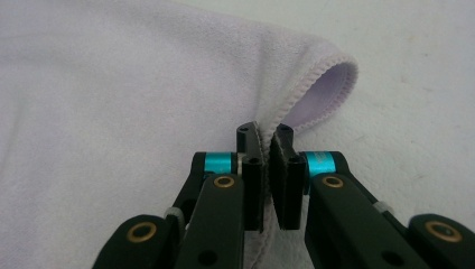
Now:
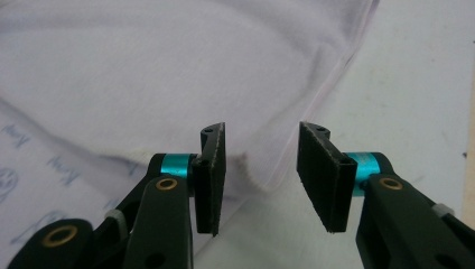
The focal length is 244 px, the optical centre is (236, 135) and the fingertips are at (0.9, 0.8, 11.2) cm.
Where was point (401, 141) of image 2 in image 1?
[455, 145]
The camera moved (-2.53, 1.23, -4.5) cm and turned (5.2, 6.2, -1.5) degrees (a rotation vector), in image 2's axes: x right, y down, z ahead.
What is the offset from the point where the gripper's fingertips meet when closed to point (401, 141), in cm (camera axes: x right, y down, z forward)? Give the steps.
Match in image 1: (455, 145)
Lens distortion: small
Without the rotation = (455, 145) rotated by (-5.2, -6.2, 1.5) degrees = (412, 171)
Shift in y = 171 − 141 = 30 px
Pixels from centre = 171 − 135 = 36 px
Depth = (focal length × move down − pixels from centre × move ahead) ÷ shift = (244 × 1.23 − 36 × (-4.5)) ÷ 30 = (300.12 − (-162)) ÷ 30 = 462.12 ÷ 30 = 15.4 cm
Right of the camera = (x − centre x) × depth ÷ focal length = (401 − 236) × 15.4 ÷ 244 = 10.4 cm
Down from the camera = (y − centre y) × depth ÷ focal length = (141 − 135) × 15.4 ÷ 244 = 0.4 cm
Offset = (right, down, depth) − fingertips = (10.4, 0.4, 15.4) − (0.9, 0.8, 11.2) = (9.5, -0.4, 4.2) cm
Between the fingers? no
